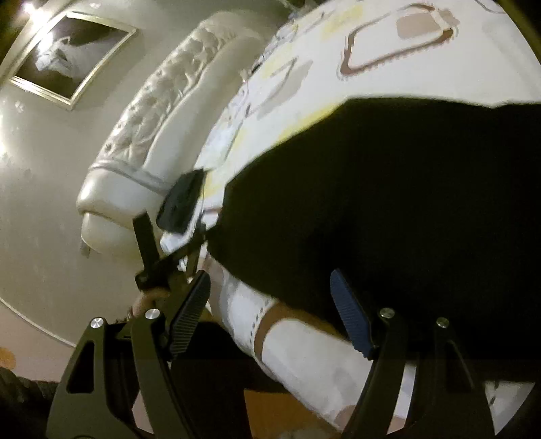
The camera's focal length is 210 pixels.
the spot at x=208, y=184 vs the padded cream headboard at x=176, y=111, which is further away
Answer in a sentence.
Ranking the spot at x=208, y=184 and the padded cream headboard at x=176, y=111 by depth, the farther comes out as the padded cream headboard at x=176, y=111.
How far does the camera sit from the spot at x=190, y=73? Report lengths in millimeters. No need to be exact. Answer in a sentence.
The camera sees the spot at x=190, y=73 at a depth of 988 mm.
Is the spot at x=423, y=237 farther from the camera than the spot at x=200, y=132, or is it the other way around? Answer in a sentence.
As for the spot at x=423, y=237 and the spot at x=200, y=132, the farther away is the spot at x=200, y=132.
